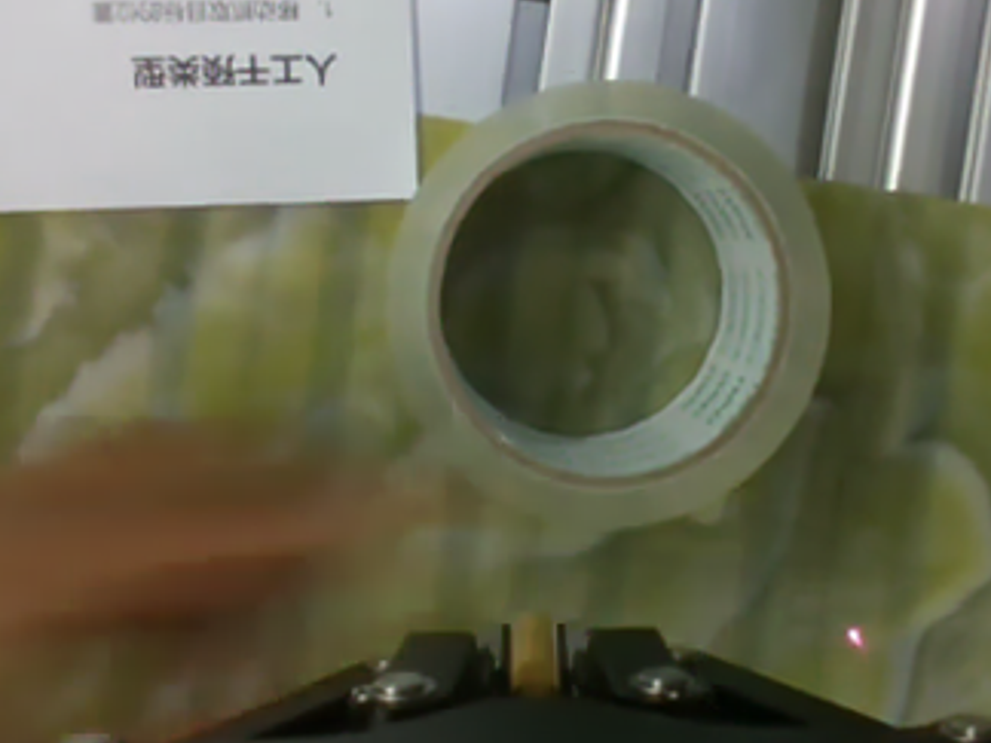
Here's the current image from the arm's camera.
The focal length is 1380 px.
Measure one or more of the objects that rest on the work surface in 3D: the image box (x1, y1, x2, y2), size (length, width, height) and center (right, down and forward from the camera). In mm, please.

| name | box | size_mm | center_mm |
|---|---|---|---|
| clear tape roll | [388, 83, 829, 532] | [98, 96, 62] | [24, -17, 332] |

